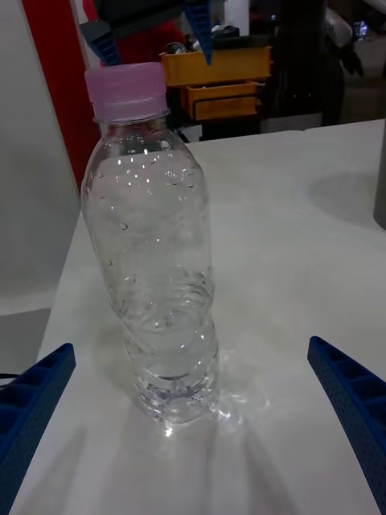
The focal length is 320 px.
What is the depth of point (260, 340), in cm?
27.5
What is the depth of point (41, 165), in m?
0.93
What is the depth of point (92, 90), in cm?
12.2
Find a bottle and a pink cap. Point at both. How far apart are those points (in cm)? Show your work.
Bottle: pixel (145, 210), depth: about 13.4 cm
Pink cap: pixel (144, 90), depth: about 12.2 cm
Gap across the image: about 4.5 cm
Depth gap = 13.4 - 12.2 = 1.2 cm
Straight-line distance = sqrt(gap across the image^2 + depth gap^2) = sqrt(4.5^2 + 1.2^2) = 4.7 cm
